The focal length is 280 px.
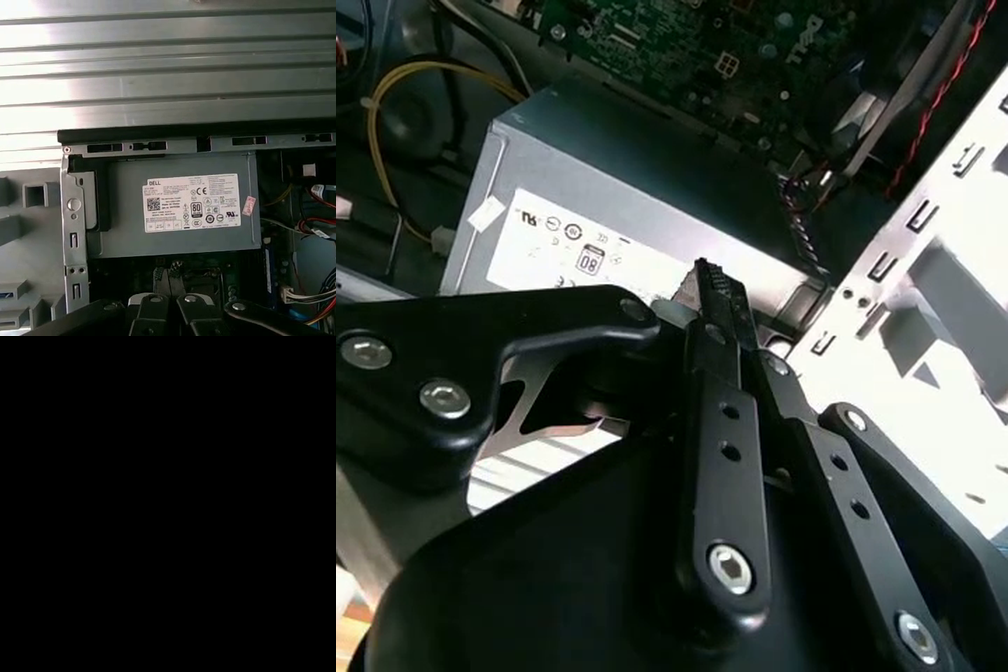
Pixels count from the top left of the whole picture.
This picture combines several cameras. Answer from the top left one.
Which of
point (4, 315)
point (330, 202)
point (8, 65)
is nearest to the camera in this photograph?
point (330, 202)

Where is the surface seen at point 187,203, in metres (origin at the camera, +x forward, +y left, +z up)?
(0.223, -0.016, -0.028)

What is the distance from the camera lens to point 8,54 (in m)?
0.370

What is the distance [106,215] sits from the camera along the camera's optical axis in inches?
8.31

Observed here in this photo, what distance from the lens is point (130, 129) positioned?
8.24 inches

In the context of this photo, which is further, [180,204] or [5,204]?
[5,204]

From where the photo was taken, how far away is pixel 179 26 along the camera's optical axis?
1.282 ft

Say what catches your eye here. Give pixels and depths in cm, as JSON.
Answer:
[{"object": "grey fixture", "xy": [11, 263], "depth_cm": 35.1}]

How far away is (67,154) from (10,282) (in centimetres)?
25.3

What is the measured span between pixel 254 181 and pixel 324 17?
0.326 meters

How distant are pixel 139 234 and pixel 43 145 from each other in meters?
0.225

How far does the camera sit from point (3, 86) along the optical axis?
0.367m

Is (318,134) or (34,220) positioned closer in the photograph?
(318,134)

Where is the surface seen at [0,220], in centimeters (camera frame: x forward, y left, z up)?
(31.2, 19.7, -6.2)

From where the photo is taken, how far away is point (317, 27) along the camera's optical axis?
0.407 metres

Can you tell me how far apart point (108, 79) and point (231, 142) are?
231 millimetres

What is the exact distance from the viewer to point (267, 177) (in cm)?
38.4

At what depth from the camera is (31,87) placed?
0.370 m
